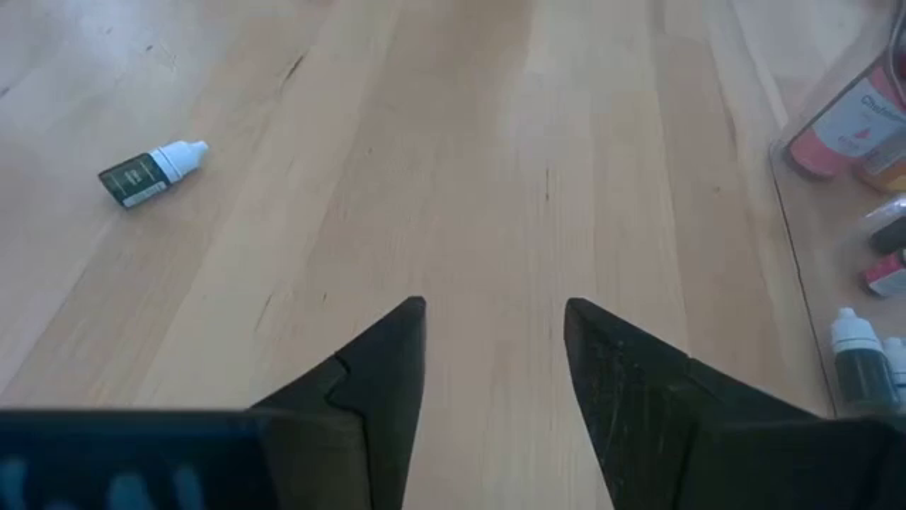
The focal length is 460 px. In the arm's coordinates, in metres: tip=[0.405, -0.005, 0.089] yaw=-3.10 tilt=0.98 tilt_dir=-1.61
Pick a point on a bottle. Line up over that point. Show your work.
Bottle: at (146, 174)
Going straight down, the gripper lands at: (448, 432)
Offset right in the picture ≈ -0.147 m
Offset up in the picture ≈ 0.104 m
Picture right, in the arm's axes = (cos(yaw), sin(yaw)) = (cos(-3.10), sin(-3.10)) = (-0.999, -0.042)
Picture up, in the arm's axes = (-sin(yaw), cos(yaw)) = (0.042, -0.999)
Move = offset right × picture right + offset up × picture up = -0.147 × (-0.999, -0.042) + 0.104 × (0.042, -0.999) = (0.151, -0.098) m
Target = tip + move = (0.405, -0.005) + (0.151, -0.098) = (0.556, -0.103) m
Distance to move = √(0.151² + (-0.098)²) = 0.180 m
Lined up to begin with (within 0.02 m)? 0.180 ≥ 0.02, so no
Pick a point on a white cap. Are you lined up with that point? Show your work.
White cap: at (177, 156)
Going straight down, the gripper lands at: (448, 432)
Offset right in the picture ≈ -0.136 m
Offset up in the picture ≈ 0.117 m
Picture right, in the arm's axes = (cos(yaw), sin(yaw)) = (cos(-3.10), sin(-3.10)) = (-0.999, -0.042)
Picture up, in the arm's axes = (-sin(yaw), cos(yaw)) = (0.042, -0.999)
Move = offset right × picture right + offset up × picture up = -0.136 × (-0.999, -0.042) + 0.117 × (0.042, -0.999) = (0.141, -0.111) m
Target = tip + move = (0.405, -0.005) + (0.141, -0.111) = (0.546, -0.116) m
Distance to move = √(0.141² + (-0.111)²) = 0.179 m
Lined up (within 0.02 m)? 0.179 ≥ 0.02, so no
